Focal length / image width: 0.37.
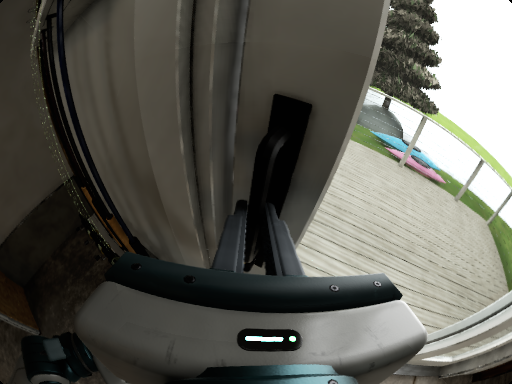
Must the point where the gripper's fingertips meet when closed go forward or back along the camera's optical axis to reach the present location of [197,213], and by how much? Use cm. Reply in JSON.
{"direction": "forward", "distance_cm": 6.6}

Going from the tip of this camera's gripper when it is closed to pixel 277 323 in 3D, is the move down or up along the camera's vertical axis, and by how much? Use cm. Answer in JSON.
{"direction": "down", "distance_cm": 2.0}

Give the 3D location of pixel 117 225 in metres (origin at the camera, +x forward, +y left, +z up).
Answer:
(0.439, 0.392, -0.095)

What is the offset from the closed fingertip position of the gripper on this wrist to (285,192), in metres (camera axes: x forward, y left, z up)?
(0.002, -0.034, 0.021)

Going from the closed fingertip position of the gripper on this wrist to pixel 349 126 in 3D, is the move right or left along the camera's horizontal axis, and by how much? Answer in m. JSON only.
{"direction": "right", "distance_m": 0.079}

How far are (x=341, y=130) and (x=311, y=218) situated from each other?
11.4cm

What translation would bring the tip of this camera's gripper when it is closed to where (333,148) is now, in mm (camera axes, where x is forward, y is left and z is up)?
(-50, -71, 60)

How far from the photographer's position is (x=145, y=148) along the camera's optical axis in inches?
10.23

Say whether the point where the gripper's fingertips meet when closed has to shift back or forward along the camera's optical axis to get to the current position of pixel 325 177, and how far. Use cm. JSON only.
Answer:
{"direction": "back", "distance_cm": 2.9}

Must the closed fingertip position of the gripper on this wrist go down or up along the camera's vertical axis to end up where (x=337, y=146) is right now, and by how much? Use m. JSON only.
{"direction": "up", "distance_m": 0.061}

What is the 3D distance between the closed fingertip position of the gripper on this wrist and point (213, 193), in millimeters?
66

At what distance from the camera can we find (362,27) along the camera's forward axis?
0.09 m

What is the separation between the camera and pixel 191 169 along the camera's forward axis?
219 millimetres

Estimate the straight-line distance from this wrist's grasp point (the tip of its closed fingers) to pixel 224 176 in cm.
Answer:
7.2

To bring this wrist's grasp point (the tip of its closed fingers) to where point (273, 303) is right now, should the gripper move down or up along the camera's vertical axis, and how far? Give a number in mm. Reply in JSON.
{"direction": "down", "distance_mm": 18}

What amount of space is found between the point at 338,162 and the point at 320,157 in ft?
0.06

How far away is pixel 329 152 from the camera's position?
0.16 m

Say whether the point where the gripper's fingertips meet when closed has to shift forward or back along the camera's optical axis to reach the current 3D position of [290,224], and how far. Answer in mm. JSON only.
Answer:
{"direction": "forward", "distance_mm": 34}

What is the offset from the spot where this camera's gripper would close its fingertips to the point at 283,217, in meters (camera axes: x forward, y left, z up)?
(0.033, -0.037, -0.011)

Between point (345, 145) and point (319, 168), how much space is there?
3.5 cm
